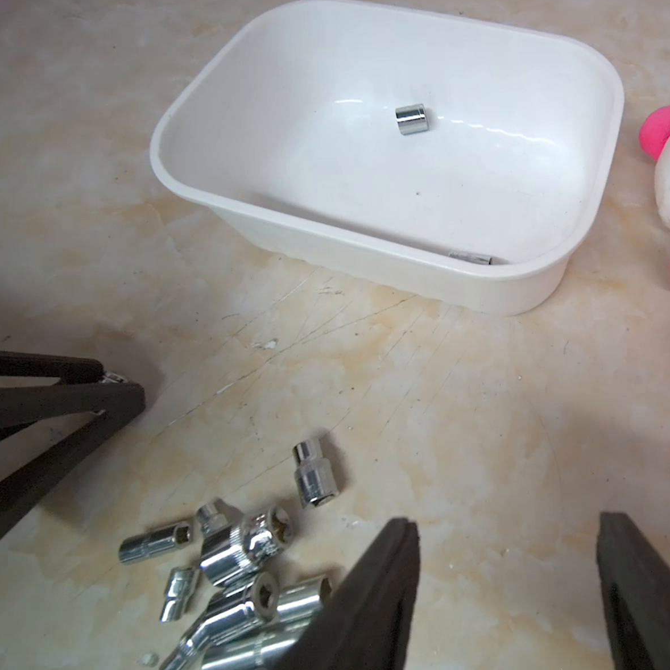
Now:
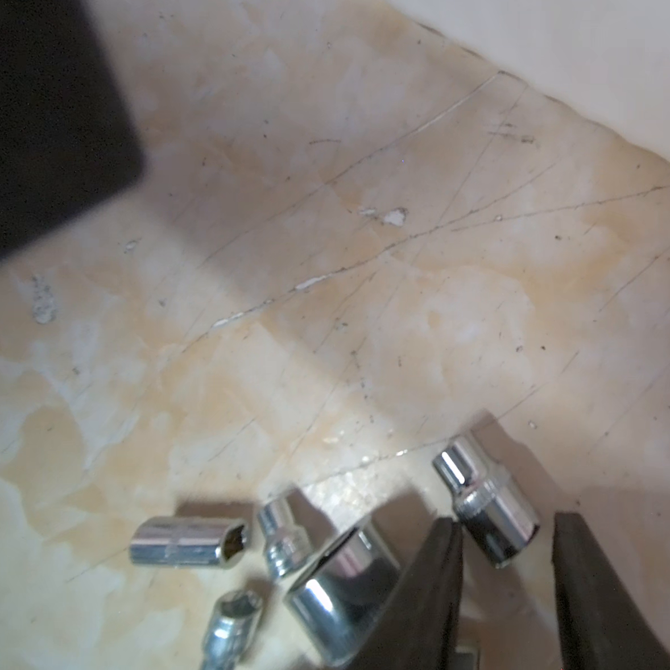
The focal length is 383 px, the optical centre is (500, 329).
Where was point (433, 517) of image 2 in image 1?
[293, 491]
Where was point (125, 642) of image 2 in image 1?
[110, 626]
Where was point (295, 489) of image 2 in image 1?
[218, 499]
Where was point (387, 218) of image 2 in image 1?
[266, 346]
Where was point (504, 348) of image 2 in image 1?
[332, 394]
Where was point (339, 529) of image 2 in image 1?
[245, 513]
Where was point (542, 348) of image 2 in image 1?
[352, 388]
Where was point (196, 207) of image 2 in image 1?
[156, 365]
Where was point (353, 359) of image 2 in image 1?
[251, 421]
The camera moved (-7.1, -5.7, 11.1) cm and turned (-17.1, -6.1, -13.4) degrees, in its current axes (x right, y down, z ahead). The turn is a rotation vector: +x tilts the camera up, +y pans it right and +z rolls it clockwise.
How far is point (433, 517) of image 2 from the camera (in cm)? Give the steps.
In image 1: (293, 491)
Lens distortion: small, but non-square pixels can throw off triangulation
Depth ≈ 10.8 cm
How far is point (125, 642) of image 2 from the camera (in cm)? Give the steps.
In image 1: (110, 626)
Lens distortion: small, but non-square pixels can throw off triangulation
Depth ≈ 10.9 cm
